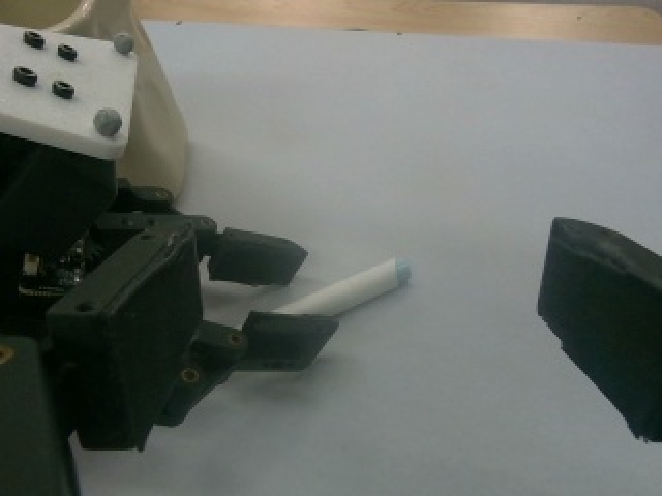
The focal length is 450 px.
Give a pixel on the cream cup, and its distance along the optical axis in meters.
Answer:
[156,114], 0.232 meters

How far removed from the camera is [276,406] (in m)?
0.184

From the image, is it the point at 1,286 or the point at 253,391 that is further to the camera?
the point at 253,391

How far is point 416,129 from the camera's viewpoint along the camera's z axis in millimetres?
280

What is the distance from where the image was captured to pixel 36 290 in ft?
0.403

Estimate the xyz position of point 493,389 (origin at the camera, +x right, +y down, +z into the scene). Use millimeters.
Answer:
(65, 56, 177)

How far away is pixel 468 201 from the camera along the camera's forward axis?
239 millimetres

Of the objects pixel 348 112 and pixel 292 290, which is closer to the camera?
pixel 292 290

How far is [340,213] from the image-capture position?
0.801ft

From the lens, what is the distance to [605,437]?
162 mm

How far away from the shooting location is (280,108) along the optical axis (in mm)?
309

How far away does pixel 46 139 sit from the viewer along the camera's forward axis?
0.349 ft

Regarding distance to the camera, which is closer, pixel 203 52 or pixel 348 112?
pixel 348 112

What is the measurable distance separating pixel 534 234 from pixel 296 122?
164 millimetres

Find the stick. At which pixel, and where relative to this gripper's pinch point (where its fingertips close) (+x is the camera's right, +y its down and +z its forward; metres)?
[363,282], offset (0.004, 0.009, 0.093)

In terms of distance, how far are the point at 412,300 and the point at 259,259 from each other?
72mm

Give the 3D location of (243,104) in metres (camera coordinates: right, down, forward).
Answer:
(-0.062, -0.101, 0.317)

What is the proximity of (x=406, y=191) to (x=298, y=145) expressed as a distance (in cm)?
7.8

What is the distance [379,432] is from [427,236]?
0.099 metres
